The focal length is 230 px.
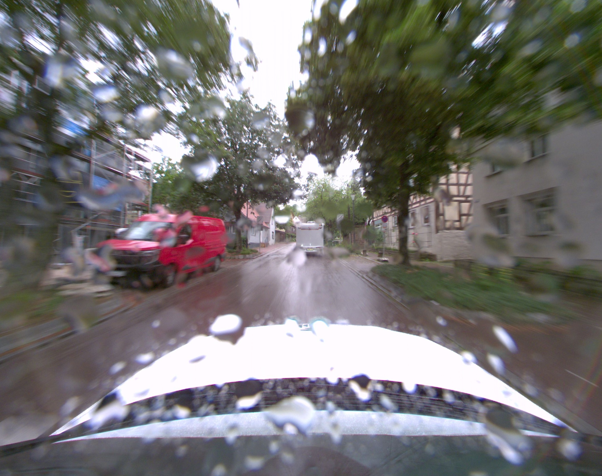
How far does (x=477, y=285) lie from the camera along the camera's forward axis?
486 cm

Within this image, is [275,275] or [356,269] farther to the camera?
[356,269]

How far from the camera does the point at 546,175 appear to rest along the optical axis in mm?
7477

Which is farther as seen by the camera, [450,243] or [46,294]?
[450,243]

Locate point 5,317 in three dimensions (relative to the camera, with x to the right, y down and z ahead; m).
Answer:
(-4.63, 1.22, 3.76)

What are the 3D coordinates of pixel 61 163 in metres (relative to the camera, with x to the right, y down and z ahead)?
(-5.30, -1.63, 5.23)

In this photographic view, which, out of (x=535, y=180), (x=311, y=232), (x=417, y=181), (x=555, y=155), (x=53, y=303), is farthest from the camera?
(x=311, y=232)

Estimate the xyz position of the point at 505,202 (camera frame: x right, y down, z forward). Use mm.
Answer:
(8035, -1359, 9037)

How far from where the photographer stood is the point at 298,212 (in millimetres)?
30696

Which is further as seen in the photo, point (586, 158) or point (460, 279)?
point (586, 158)

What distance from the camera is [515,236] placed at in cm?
857

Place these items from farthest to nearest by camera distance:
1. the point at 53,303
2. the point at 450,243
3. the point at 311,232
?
the point at 311,232
the point at 450,243
the point at 53,303

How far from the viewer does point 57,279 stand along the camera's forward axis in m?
5.66

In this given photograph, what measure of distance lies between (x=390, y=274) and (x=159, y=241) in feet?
23.8

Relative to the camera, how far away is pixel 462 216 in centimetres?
1375

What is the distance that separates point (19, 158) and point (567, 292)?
494 inches

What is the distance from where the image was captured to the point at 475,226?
10.4 m

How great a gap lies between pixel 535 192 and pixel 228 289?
1061 centimetres

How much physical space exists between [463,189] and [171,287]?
1591 cm

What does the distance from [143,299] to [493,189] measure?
42.4 ft

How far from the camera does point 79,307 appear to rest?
4.56 meters

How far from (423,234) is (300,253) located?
8767 mm

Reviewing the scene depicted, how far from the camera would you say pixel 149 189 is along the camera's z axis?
23660 mm
